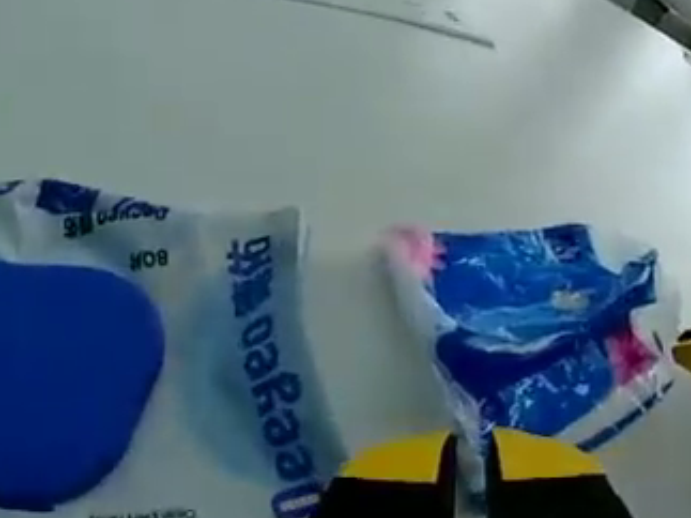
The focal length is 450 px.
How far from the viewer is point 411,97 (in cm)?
25.6

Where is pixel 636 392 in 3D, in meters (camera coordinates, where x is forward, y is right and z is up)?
(0.166, 0.126, -0.064)

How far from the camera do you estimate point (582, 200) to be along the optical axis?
0.249 m

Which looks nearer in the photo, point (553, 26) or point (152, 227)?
point (152, 227)

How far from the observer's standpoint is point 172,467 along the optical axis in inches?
4.19

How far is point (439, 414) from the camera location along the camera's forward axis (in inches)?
5.70

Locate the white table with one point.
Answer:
(95, 46)

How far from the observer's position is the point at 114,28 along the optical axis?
0.706 feet

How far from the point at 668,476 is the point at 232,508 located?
0.579 feet

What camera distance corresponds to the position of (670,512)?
5.25 inches

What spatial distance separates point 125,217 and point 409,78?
199 mm

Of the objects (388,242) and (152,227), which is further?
(388,242)

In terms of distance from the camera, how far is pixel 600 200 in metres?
0.255

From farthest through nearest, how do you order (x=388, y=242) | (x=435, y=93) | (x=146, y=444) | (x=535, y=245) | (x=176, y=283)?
(x=435, y=93), (x=535, y=245), (x=388, y=242), (x=176, y=283), (x=146, y=444)

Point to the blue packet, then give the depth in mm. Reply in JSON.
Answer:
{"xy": [533, 324], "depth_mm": 144}

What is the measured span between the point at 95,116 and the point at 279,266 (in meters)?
0.124

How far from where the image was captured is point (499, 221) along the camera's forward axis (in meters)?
0.213

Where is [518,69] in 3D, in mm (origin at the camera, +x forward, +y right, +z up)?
(339, 141, 162)

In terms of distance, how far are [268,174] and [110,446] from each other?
12.3 centimetres
